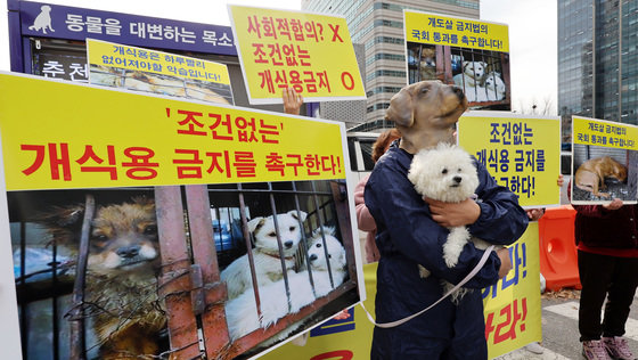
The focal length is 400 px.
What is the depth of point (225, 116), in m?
1.089
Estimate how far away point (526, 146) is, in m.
2.051
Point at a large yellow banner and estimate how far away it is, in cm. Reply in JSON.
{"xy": [295, 55], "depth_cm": 179.3}
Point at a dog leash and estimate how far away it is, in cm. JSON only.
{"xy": [440, 300], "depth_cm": 119.8}
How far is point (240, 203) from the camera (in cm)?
111.7
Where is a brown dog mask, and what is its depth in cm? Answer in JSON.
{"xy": [426, 114], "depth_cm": 128.4}
